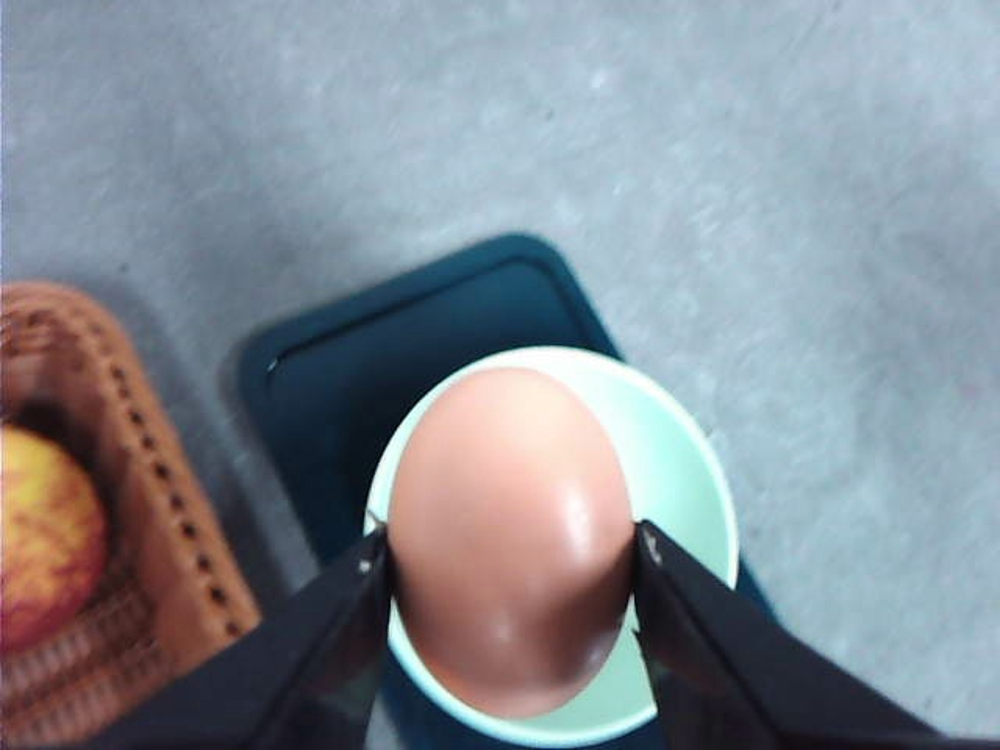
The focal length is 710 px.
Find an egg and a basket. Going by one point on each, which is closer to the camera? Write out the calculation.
Egg: at (511, 527), depth ≈ 10.5 cm
Basket: at (172, 602), depth ≈ 23.6 cm
Compare the depths: 10.5 < 23.6
Answer: egg
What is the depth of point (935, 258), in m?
0.416
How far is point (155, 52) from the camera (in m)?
0.353
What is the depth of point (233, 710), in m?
0.074
